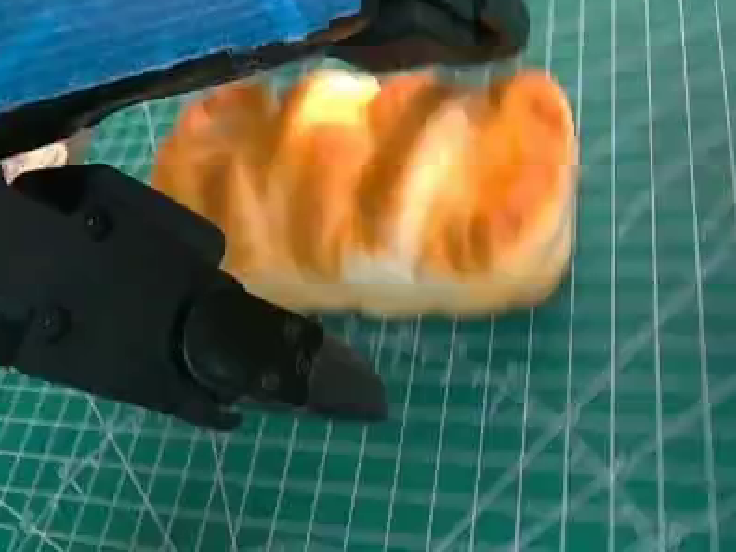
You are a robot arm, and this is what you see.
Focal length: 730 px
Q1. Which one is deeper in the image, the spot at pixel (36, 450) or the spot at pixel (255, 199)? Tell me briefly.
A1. The spot at pixel (36, 450).

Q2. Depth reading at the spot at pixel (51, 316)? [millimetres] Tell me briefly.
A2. Estimated at 82 mm.

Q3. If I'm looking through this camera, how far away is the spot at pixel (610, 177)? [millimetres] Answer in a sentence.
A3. The spot at pixel (610, 177) sits about 197 mm away.

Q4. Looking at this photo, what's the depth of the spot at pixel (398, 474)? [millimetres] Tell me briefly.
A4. Somewhere near 177 mm.

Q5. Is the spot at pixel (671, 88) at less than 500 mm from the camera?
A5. Yep.

